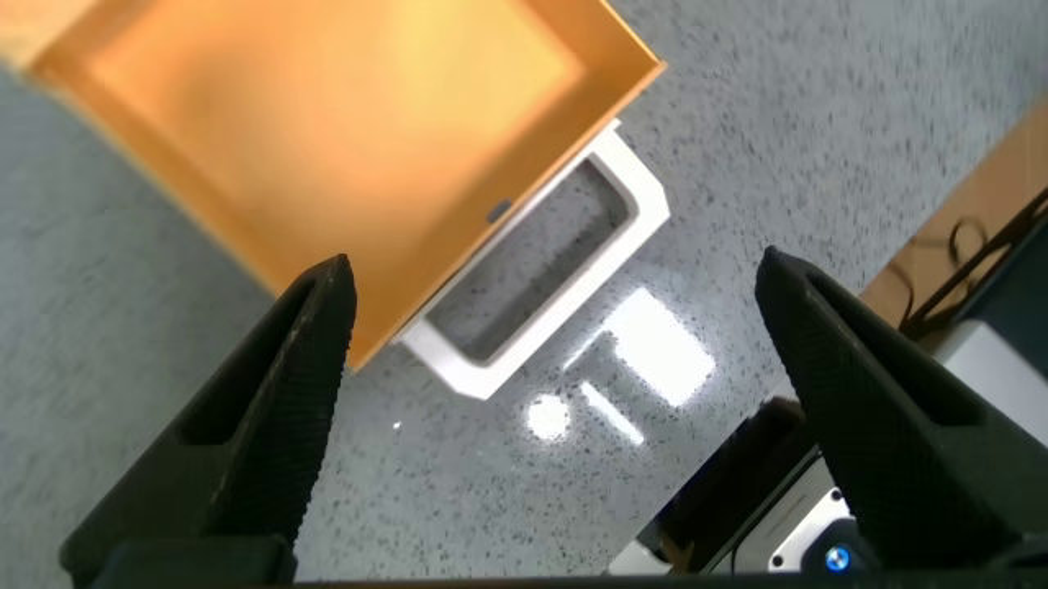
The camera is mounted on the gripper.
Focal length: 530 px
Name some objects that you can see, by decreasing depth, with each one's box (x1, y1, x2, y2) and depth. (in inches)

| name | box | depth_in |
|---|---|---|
| black cable | [892, 188, 1048, 340] | 15.0 |
| white plastic frame | [393, 119, 670, 399] | 10.6 |

